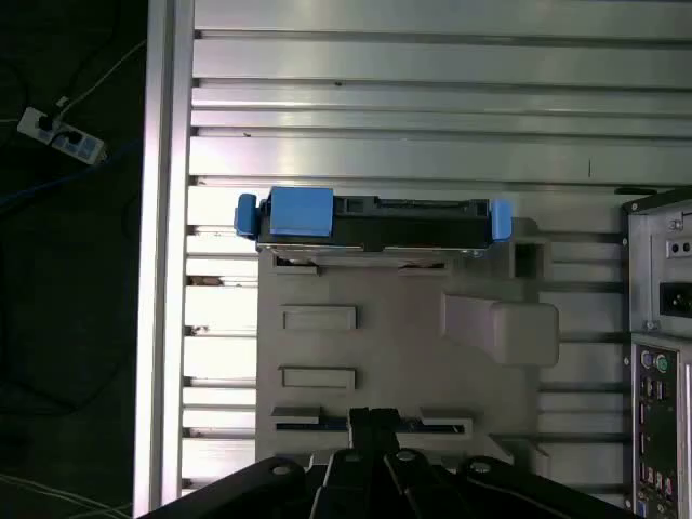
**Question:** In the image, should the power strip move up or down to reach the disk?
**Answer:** Down

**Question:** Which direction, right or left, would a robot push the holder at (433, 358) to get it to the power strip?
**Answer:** Left

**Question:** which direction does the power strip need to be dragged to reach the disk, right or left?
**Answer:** Right

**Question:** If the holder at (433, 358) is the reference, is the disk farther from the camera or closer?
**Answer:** Closer

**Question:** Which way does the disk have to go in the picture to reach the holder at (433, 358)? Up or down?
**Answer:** Down

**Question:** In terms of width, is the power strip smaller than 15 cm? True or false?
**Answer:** True

